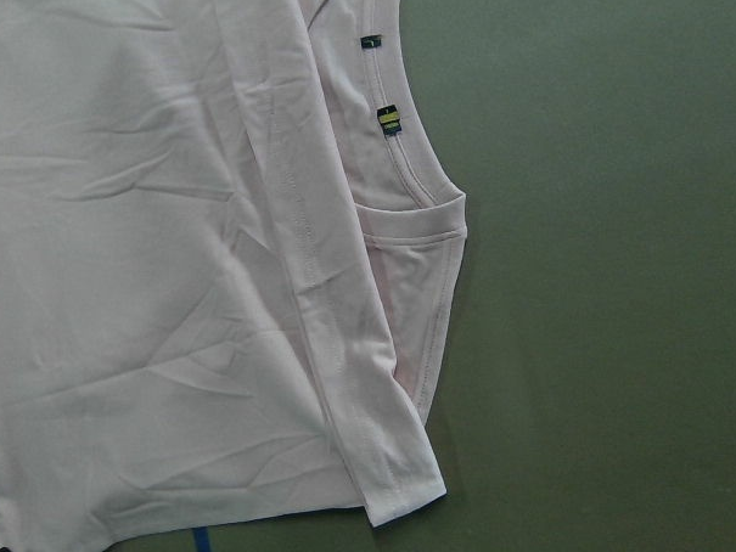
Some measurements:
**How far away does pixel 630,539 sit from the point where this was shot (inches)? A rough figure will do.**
About 12 inches.

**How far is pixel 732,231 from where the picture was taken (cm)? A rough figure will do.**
Pixel 732,231 sits about 30 centimeters away.

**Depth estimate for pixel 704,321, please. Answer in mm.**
Maybe 304 millimeters.

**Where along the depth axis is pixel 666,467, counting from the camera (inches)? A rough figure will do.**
12 inches.

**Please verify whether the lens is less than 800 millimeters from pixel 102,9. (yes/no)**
yes

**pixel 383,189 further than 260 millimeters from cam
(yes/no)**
yes

